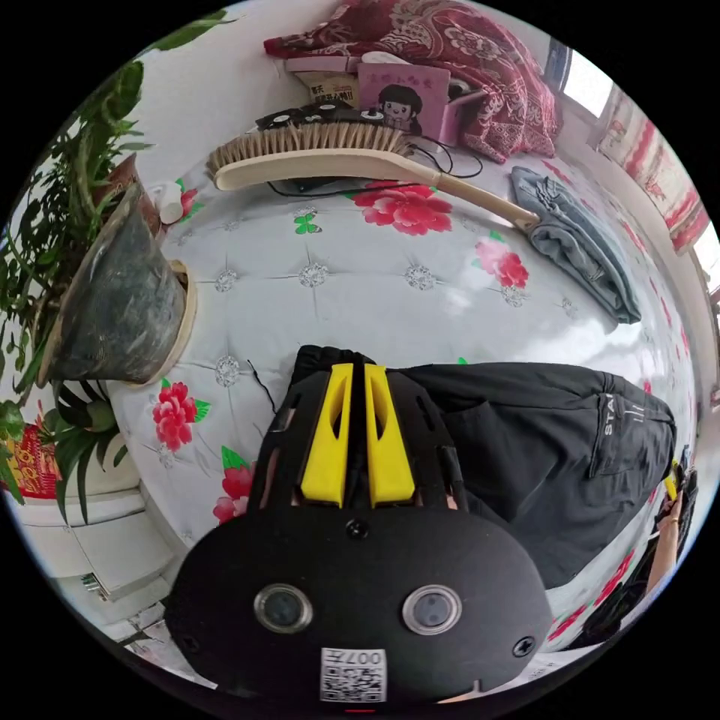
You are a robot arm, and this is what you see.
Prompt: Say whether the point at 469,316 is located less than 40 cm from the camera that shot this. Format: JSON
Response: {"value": true}

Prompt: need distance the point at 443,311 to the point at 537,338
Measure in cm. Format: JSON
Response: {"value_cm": 11.9}

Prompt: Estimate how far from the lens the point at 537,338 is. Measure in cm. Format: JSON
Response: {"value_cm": 18.7}

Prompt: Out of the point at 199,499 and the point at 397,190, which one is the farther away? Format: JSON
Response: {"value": "point at 397,190"}

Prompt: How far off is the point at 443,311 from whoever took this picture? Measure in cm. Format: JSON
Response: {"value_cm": 19.5}

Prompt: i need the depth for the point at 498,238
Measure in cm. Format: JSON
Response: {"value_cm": 21.9}

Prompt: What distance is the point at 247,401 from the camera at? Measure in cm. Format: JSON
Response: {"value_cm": 18.2}

